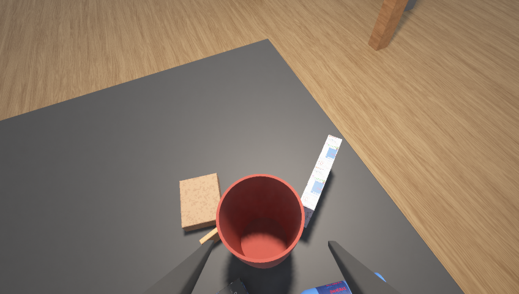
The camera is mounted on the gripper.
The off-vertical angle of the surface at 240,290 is 90 deg.
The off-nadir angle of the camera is 32 deg.
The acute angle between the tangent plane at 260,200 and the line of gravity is 4 deg.
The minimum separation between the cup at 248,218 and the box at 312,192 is 1 centimetre.
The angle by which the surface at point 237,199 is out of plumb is 2 deg.
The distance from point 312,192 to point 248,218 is 12 centimetres.
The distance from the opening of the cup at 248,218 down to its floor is 14 centimetres.
